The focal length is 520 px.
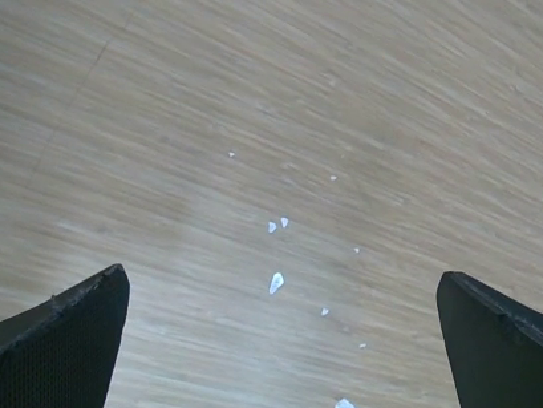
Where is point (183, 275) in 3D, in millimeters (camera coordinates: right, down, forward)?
(-59, 49, 355)

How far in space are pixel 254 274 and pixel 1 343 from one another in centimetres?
28.6

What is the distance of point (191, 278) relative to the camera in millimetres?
357

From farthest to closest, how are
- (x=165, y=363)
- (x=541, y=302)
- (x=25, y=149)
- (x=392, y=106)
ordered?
1. (x=541, y=302)
2. (x=392, y=106)
3. (x=165, y=363)
4. (x=25, y=149)

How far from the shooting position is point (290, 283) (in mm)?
384

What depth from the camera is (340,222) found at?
0.398 m

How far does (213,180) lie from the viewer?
1.184 ft

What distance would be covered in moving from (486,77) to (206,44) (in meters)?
0.249

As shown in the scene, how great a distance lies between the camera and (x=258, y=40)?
370 mm

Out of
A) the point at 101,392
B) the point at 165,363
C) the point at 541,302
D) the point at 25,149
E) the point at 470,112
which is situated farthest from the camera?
the point at 541,302

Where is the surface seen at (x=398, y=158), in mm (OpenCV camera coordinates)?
(103, -36, 416)

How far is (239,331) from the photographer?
371 mm

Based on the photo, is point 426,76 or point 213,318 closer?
point 213,318

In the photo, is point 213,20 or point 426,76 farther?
point 426,76

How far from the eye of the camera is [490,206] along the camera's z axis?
1.485 feet

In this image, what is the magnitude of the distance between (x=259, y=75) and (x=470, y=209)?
0.217 metres

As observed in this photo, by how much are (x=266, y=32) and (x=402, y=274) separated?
21.6cm

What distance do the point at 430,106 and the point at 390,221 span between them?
101 mm

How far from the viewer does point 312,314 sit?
0.392 m

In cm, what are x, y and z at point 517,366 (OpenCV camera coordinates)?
(4.8, 3.1, 9.8)

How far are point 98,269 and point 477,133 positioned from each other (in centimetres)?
32.5

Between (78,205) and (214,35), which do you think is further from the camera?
(214,35)

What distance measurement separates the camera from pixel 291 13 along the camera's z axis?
1.244ft
